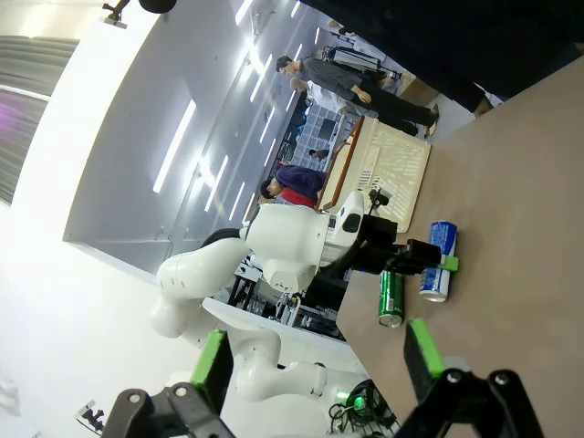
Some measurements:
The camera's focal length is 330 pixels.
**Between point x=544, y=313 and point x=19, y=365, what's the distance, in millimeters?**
2134

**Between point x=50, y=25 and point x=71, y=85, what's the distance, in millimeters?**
1291

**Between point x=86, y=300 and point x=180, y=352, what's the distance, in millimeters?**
522

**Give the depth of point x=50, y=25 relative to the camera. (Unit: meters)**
2.037

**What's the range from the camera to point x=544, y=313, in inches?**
10.9

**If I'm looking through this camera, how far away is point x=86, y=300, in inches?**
53.5

